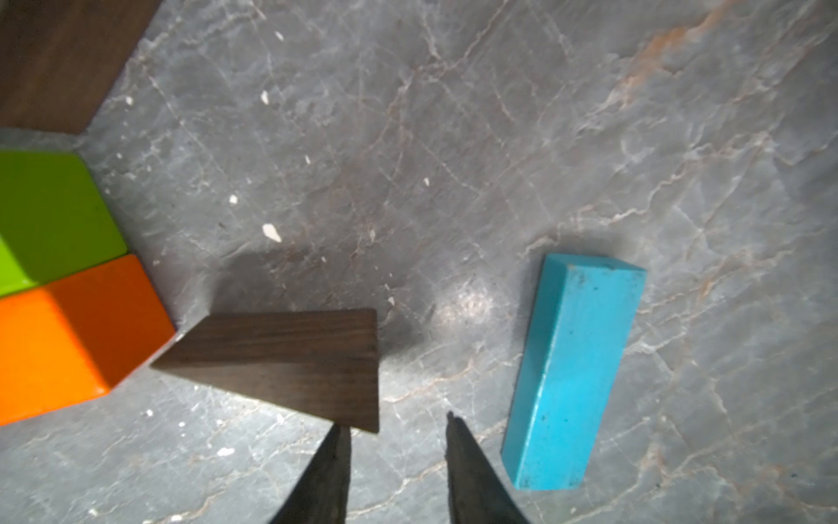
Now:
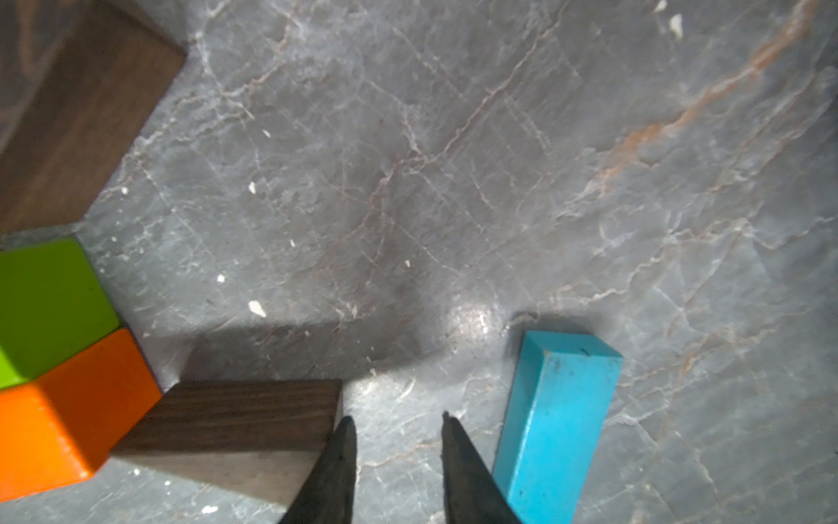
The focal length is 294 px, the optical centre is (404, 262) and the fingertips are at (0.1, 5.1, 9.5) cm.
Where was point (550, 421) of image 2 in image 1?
[573, 340]
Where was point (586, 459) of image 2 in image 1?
[608, 381]
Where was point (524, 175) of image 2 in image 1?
[546, 84]
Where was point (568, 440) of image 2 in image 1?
[590, 361]
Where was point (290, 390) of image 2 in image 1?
[325, 316]
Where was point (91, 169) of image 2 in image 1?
[94, 66]
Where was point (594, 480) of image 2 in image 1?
[611, 413]
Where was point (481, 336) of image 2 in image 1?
[501, 261]
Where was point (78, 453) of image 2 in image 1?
[95, 369]
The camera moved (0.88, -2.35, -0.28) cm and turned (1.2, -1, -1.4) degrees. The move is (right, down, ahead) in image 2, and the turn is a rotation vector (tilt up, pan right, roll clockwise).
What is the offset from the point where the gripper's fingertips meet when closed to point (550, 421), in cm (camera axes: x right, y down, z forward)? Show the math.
Match in image 1: (573, 340)
Lens distortion: small
Corrected for the turn = (573, 340) rotated by (-1.2, 1, 1.4) degrees = (579, 352)
Parallax in y = 352 - 421 = -69 px
Pixels from centre = 352 - 262 = 90 px
Depth = (focal length * move down - pixels from centre * move ahead) / parallax = (294 * (-2.35) - 90 * (-0.28)) / (-69) = (-690.9 - (-25.2)) / (-69) = -665.7 / (-69) = 9.6 cm
Right of the camera ≈ 4.8 cm
Down from the camera ≈ 4.9 cm
From the fingertips = (right, down, depth) - fingertips = (4.8, 4.9, 9.6) - (0.1, 5.1, 9.5) = (4.7, -0.2, 0.1) cm
Between the fingers? maybe
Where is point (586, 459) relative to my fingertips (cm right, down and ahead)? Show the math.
Match in image 1: (608, 381)
Lens distortion: small
Corrected for the turn = (608, 381) rotated by (-1.2, 1, 1.4) degrees = (614, 395)
Parallax in y = 395 - 459 = -64 px
Pixels from centre = 395 - 262 = 133 px
Depth = (focal length * move down - pixels from centre * move ahead) / parallax = (294 * (-2.35) - 133 * (-0.28)) / (-64) = (-690.9 - (-37.24)) / (-64) = -653.66 / (-64) = 10.2 cm
Right of the camera ≈ 6.4 cm
Down from the camera ≈ 6.4 cm
From the fingertips = (right, down, depth) - fingertips = (6.4, 6.4, 10.2) - (0.1, 5.1, 9.5) = (6.3, 1.3, 0.7) cm
Between the fingers? no
